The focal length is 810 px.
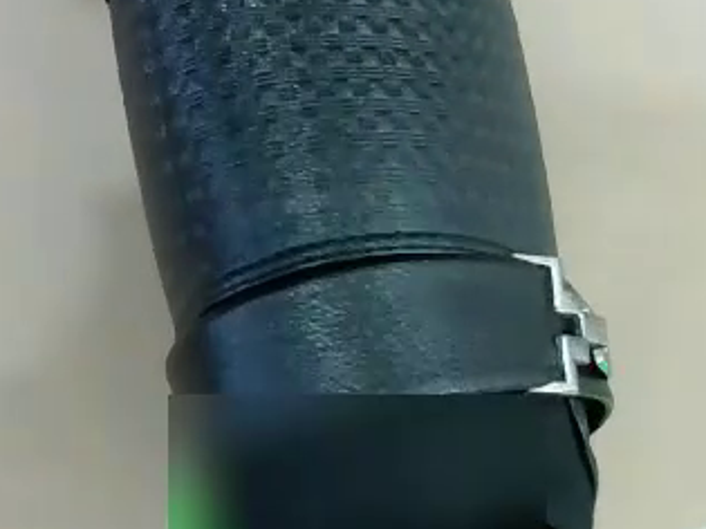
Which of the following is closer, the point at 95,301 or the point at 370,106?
the point at 370,106

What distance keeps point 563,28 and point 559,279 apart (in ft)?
0.322

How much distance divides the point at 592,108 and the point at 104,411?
0.151m

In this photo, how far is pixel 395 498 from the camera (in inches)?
3.94

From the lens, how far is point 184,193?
120mm

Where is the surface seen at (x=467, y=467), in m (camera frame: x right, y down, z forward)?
(0.015, 0.026, 0.105)

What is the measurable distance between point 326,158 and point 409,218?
0.048 ft

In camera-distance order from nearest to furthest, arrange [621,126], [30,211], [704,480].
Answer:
[30,211]
[621,126]
[704,480]

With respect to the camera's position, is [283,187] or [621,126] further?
[621,126]

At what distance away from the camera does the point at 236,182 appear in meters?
0.117

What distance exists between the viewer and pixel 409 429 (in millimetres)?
105

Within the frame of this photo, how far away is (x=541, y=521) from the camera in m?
0.107

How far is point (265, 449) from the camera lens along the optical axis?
104 millimetres

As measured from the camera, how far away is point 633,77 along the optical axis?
20.8cm

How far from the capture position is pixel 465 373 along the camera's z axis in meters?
0.110

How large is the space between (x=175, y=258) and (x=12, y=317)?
9.1 centimetres

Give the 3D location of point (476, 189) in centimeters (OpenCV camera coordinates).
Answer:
(1.9, -1.1, 12.1)

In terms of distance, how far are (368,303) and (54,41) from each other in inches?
4.35

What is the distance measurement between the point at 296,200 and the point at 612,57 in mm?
128

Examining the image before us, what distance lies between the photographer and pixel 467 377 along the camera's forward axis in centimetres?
11.0

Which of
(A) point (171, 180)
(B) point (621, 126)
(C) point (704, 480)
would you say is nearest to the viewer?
(A) point (171, 180)

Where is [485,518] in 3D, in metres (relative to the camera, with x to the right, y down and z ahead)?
(0.018, 0.033, 0.102)

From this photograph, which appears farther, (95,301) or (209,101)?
(95,301)
